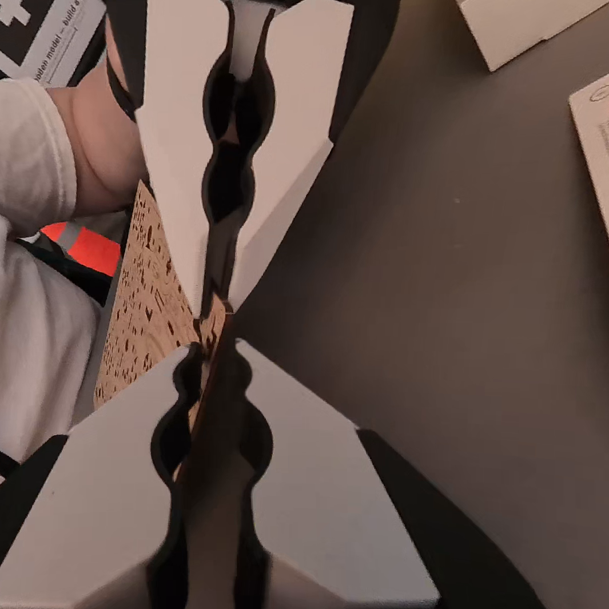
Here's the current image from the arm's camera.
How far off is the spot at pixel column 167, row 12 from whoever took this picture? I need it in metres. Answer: Close to 0.149 metres.
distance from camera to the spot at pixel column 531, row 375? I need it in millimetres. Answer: Around 151 millimetres.
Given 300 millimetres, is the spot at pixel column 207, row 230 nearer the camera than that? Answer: Yes.
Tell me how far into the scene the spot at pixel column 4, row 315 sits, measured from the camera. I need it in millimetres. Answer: Maybe 319 millimetres.
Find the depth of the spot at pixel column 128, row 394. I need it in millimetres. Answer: Roughly 100 millimetres.
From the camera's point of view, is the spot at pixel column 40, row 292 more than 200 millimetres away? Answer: Yes.
